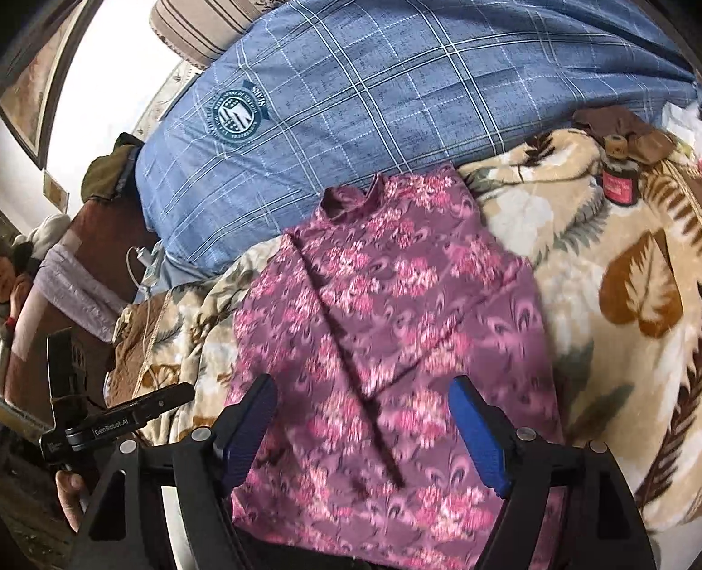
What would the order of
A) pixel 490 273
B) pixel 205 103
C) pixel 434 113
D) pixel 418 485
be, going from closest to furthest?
pixel 418 485
pixel 490 273
pixel 434 113
pixel 205 103

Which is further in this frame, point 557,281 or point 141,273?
point 141,273

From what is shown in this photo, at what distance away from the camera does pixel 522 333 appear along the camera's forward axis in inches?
7.68

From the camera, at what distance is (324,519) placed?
0.236 metres

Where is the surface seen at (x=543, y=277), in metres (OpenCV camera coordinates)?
(0.201, -0.010, 0.242)

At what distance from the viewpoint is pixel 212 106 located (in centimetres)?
44.5

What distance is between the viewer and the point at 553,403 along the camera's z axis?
15.5cm

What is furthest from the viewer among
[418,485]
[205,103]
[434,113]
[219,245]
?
[219,245]

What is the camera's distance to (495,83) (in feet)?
0.910

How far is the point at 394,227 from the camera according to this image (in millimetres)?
397

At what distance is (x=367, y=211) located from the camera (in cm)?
43.0

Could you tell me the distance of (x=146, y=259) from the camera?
28.36 inches

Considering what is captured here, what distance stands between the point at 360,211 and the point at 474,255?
20.7 centimetres

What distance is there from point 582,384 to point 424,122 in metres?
0.394

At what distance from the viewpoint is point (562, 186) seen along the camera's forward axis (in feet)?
0.881

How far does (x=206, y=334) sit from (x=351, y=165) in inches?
18.44

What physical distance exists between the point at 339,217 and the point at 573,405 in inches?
15.95

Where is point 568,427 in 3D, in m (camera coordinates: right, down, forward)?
(0.184, 0.118, 0.158)

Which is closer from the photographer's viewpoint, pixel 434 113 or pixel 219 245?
pixel 434 113

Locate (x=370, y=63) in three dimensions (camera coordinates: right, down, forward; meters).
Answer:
(0.026, -0.343, 0.326)

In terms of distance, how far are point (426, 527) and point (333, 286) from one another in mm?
329

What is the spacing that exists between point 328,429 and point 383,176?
14.91 inches
